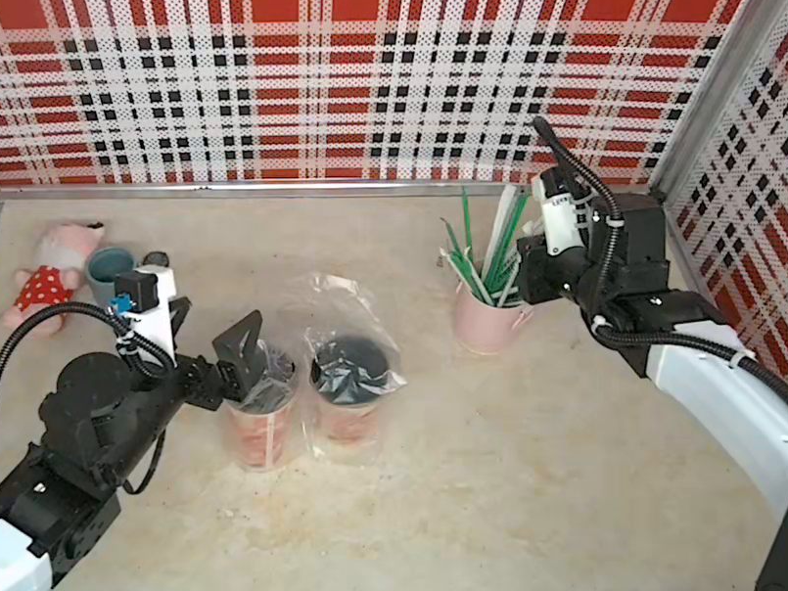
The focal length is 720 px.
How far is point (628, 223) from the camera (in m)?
0.645
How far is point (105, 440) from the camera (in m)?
0.567
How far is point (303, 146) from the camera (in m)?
1.247
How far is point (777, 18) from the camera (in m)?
0.980
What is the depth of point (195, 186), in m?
1.282
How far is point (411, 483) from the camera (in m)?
0.909
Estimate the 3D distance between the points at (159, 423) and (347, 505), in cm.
35.9
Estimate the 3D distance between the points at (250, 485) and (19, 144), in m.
0.696
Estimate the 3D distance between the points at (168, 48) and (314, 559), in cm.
73.8
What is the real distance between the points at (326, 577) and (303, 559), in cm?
3.3
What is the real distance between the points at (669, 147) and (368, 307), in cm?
72.7
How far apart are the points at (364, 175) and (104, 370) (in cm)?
80.3
